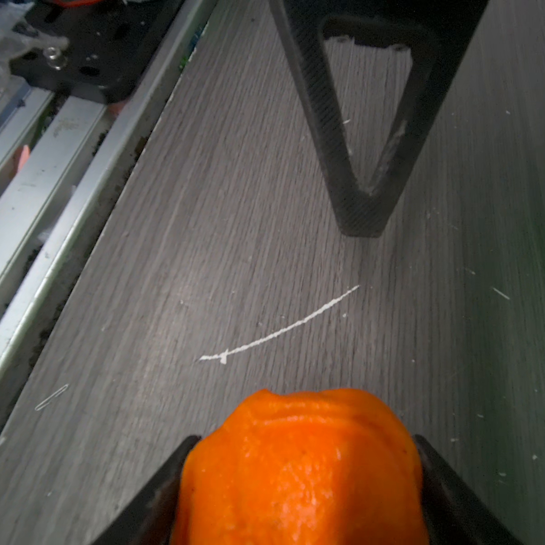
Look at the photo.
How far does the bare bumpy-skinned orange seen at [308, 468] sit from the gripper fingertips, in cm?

3.0 cm

